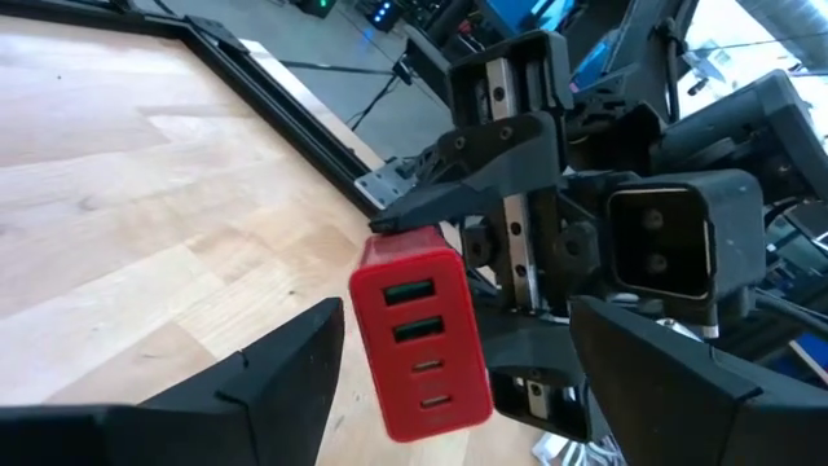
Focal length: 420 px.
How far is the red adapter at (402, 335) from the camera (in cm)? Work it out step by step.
Real size ≈ 2.6 cm
Edge pixels: (363, 345), (473, 320)
Apparent size = √((473 - 363)² + (345 - 320)²) = 113 px
Depth = focal length · real size / apparent size = 420 · 2.6 / 113 = 9.7 cm
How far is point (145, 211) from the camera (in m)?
0.307
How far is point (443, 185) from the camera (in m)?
0.153
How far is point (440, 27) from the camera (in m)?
0.970
